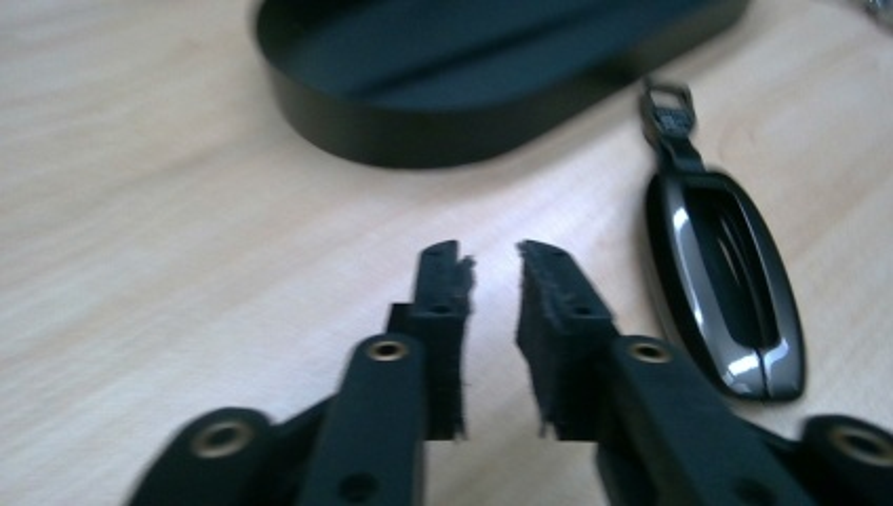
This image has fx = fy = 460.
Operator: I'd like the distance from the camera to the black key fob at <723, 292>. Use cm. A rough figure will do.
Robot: 14 centimeters
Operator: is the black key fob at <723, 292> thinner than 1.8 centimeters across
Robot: No
